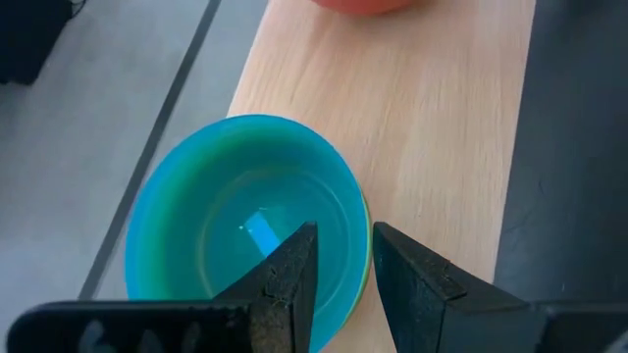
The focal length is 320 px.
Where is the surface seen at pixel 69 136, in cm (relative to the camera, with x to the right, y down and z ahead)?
(-132.0, -22.7, 167.6)

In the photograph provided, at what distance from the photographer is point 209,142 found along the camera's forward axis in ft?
0.517

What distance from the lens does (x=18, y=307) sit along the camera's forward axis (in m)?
1.474

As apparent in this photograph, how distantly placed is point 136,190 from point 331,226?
1.547 m

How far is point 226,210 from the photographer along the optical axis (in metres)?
0.179

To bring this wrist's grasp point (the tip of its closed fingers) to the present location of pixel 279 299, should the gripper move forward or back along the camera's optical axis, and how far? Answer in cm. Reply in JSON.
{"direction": "back", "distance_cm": 5.2}

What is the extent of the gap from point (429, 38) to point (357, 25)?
5.3 centimetres

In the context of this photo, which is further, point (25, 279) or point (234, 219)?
point (25, 279)

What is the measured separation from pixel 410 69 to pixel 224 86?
1.421 meters

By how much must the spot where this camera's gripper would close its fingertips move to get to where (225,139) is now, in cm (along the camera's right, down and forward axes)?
(-5.6, -3.9, 4.9)

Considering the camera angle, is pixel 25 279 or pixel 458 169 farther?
pixel 25 279

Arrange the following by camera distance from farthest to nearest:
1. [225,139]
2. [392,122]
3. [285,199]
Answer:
1. [392,122]
2. [285,199]
3. [225,139]

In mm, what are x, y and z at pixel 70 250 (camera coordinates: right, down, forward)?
(-1160, 335, 1479)

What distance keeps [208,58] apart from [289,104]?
1528mm

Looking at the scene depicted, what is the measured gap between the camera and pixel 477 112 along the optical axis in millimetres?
193

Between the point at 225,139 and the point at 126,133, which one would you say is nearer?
the point at 225,139

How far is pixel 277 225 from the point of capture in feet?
0.593

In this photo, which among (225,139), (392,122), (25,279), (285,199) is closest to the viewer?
(225,139)

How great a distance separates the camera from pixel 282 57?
0.246m

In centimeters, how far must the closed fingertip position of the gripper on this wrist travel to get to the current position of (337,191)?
5.2

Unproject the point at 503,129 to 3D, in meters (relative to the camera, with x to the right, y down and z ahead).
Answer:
(0.110, -0.029, 0.186)

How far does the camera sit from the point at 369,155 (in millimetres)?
205

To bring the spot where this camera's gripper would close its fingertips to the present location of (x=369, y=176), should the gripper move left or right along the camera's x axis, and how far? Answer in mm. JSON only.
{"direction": "right", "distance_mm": 23}

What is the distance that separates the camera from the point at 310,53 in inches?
9.41

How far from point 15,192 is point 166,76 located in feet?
3.381

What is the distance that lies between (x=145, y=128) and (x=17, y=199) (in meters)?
0.827

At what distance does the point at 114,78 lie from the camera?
1.703 meters
